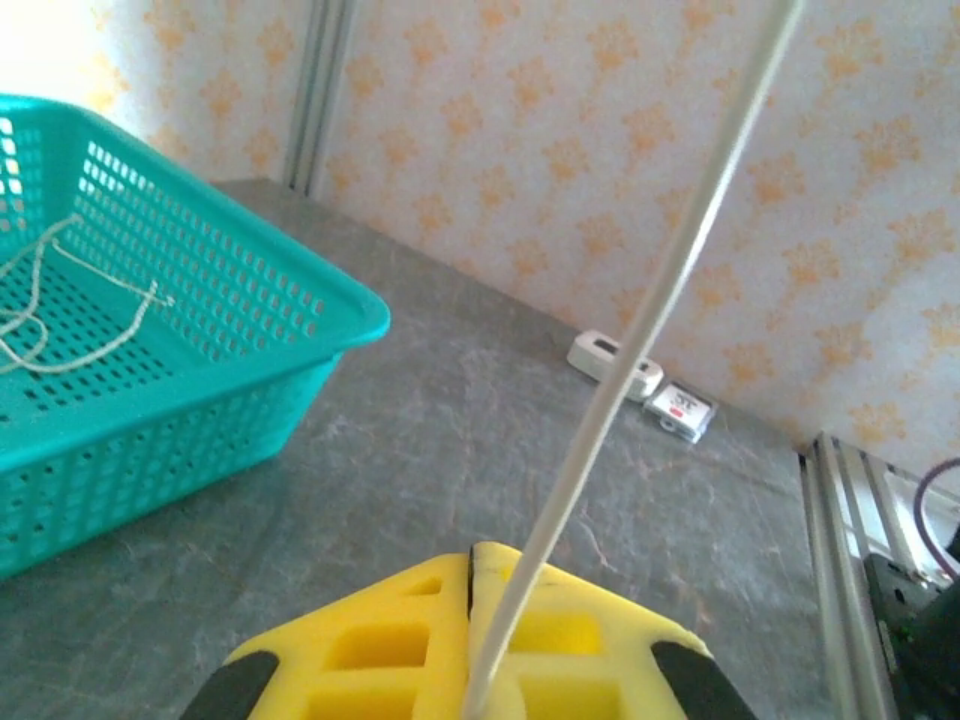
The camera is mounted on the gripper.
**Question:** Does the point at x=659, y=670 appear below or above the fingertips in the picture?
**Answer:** The point at x=659, y=670 appears below the fingertips in the picture.

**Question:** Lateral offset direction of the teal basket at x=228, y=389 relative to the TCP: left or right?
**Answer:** Looks like left.

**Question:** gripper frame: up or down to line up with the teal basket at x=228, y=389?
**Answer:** Shift down.

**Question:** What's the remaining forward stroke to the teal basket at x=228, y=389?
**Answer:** Something like 12.4 cm.

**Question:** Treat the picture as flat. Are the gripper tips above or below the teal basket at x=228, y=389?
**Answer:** In the picture, the gripper tips are below the teal basket at x=228, y=389.

